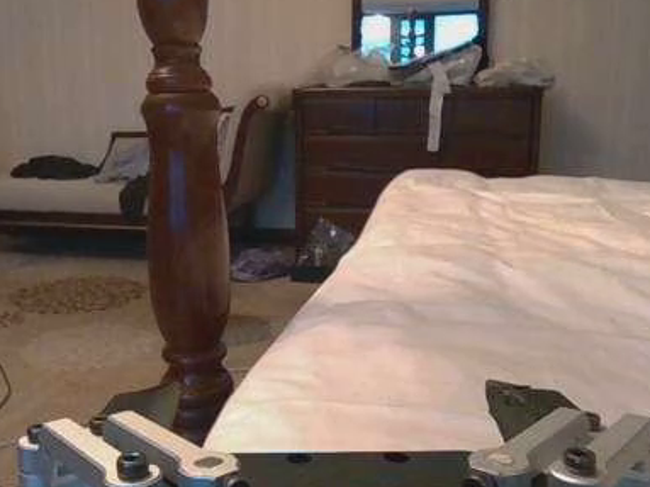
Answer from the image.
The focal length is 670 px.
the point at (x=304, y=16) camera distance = 3.64 meters.
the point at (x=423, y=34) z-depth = 3.52 meters.
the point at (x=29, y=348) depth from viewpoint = 2.24 meters.
